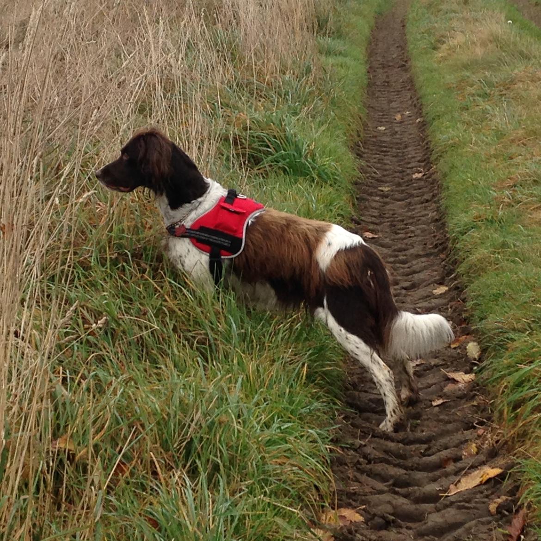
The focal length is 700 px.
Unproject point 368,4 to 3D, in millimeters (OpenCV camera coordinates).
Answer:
(2691, -7309, 19328)

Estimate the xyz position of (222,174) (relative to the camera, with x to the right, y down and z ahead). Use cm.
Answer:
(-38, -76, 555)

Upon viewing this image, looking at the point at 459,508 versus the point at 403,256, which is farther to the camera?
the point at 403,256

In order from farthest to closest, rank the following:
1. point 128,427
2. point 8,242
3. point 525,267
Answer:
1. point 525,267
2. point 128,427
3. point 8,242

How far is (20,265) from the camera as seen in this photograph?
247cm

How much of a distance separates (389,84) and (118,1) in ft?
22.2

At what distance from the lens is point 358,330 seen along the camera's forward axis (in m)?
3.92

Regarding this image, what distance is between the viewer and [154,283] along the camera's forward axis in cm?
409

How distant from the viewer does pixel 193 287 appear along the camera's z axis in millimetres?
4109

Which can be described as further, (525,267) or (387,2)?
(387,2)

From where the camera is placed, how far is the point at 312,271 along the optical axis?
3.96 m

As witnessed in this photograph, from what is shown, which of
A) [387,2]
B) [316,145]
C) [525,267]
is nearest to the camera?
[525,267]

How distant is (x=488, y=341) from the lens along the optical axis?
4395 millimetres

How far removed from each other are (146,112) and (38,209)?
2.26m

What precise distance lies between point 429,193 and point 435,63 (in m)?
5.50

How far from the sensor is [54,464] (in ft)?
8.66

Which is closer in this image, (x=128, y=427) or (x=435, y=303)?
(x=128, y=427)

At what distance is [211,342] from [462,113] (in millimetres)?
6162

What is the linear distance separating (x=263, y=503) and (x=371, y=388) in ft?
5.29

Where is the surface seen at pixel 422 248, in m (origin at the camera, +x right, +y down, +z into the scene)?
(1.34, -0.20, 6.16)

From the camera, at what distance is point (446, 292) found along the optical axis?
211 inches

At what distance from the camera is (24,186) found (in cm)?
269

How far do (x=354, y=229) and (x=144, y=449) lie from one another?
12.8 ft
